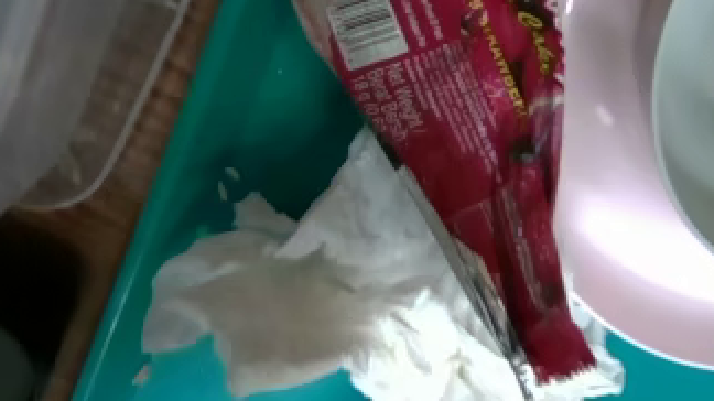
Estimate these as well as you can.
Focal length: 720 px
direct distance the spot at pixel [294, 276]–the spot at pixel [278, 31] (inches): 2.8
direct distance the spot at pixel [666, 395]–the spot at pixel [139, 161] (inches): 7.9
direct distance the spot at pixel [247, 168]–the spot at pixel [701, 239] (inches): 5.3
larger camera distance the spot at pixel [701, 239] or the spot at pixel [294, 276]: spot at pixel [294, 276]
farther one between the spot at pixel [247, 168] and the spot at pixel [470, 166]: spot at pixel [247, 168]
